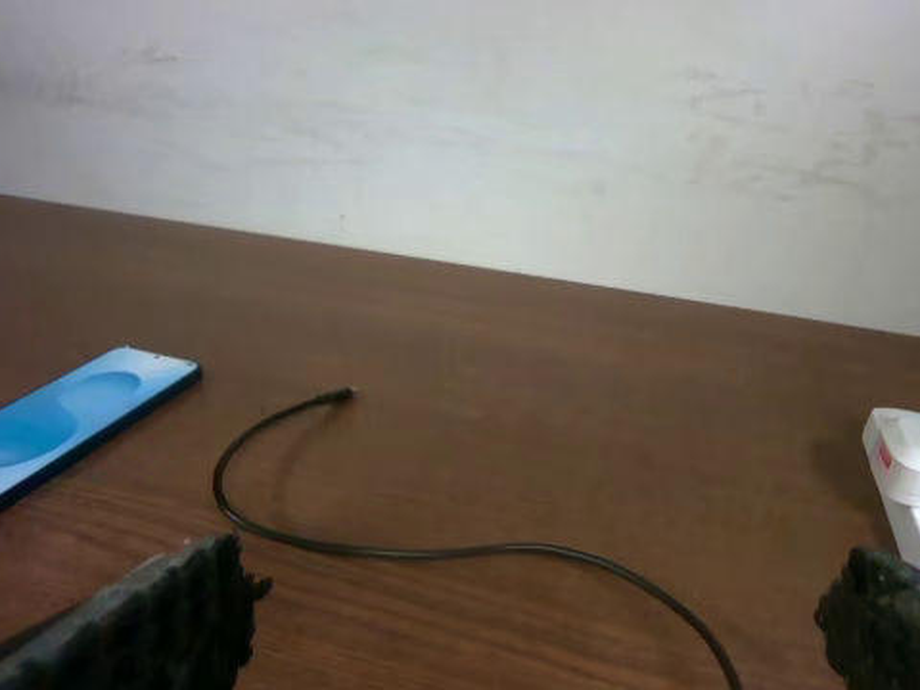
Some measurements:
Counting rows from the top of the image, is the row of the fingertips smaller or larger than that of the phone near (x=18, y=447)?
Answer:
The row number is larger for the fingertips.
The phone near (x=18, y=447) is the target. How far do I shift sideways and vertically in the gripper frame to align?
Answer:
To line the gripper up with the phone near (x=18, y=447) in its own frame, it should move 30.0 cm left and 12.7 cm down.
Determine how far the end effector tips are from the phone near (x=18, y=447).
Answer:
The fingertips are 39.2 cm from the phone near (x=18, y=447).
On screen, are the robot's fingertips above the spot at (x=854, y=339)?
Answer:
No.
